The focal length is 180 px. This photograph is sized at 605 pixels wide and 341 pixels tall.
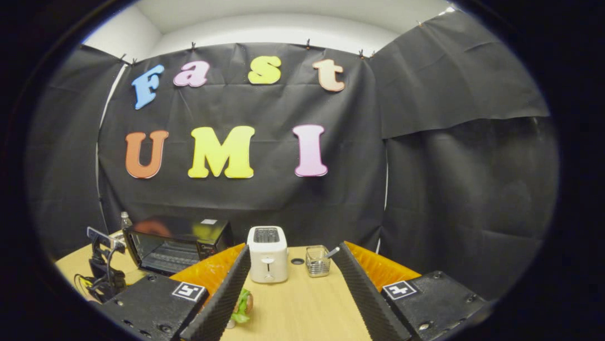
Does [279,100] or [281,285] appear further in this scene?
[279,100]

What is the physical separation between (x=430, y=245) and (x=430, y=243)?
11mm

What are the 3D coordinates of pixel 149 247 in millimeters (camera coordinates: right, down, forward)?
(-528, 304, 399)

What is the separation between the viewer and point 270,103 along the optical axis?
3.010 feet

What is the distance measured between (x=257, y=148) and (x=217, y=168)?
23.4 centimetres

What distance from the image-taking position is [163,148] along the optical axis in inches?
30.43

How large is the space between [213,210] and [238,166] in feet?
0.942

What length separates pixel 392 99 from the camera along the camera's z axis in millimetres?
889

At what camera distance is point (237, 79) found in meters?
0.886

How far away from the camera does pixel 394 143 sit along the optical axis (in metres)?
0.935

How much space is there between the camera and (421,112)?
2.261ft

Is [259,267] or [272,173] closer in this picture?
[259,267]

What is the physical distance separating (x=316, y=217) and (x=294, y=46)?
4.138 feet

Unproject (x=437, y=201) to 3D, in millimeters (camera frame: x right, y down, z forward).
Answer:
(602, 146, 615)

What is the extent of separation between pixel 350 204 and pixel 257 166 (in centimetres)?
54.9

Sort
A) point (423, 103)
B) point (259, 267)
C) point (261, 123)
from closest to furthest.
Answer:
point (259, 267), point (423, 103), point (261, 123)

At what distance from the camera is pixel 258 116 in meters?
0.900

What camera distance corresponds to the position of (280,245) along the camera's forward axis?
1.607 ft

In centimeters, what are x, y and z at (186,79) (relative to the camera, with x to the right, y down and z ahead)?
(-69.7, -65.5, 80.1)

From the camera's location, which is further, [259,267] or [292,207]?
[292,207]

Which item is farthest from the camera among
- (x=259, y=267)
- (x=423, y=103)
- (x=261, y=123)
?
(x=261, y=123)

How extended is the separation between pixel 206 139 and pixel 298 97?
565mm

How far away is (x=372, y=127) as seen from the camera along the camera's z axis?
100.5cm
